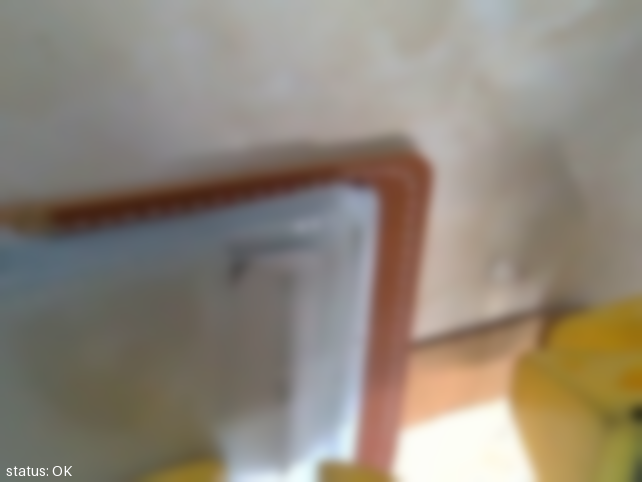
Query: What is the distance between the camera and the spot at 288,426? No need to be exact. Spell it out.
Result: Ten centimetres
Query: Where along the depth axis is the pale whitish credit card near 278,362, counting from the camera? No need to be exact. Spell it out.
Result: Nine centimetres
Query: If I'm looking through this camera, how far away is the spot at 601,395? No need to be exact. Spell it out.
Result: Nine centimetres
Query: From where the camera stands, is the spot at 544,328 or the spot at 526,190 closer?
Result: The spot at 526,190
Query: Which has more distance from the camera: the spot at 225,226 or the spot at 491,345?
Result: The spot at 491,345
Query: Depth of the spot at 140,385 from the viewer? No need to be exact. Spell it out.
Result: Eight centimetres
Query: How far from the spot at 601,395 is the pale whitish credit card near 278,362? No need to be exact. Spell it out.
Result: Five centimetres
